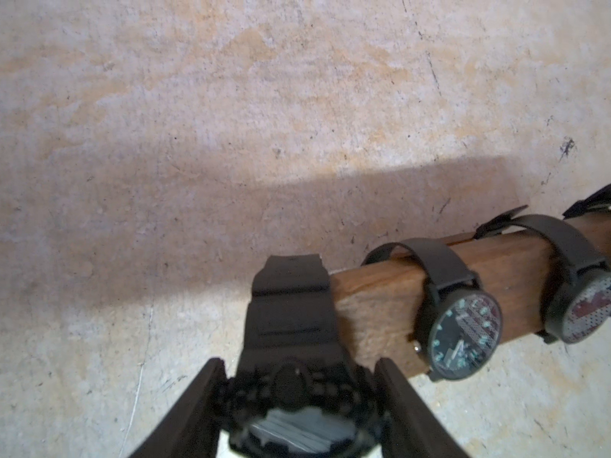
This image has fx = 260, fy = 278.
What's the z-distance of the spot at pixel 118,209 from the camera? A rough figure will do. 166 mm.
Pick the farther one: the spot at pixel 392,121 or the spot at pixel 213,100. The spot at pixel 392,121.
For this image, determine the depth of the spot at pixel 356,93. A rough figure will do. 221 mm.
depth from camera for the spot at pixel 119,413
A rough figure will do. 153 mm.
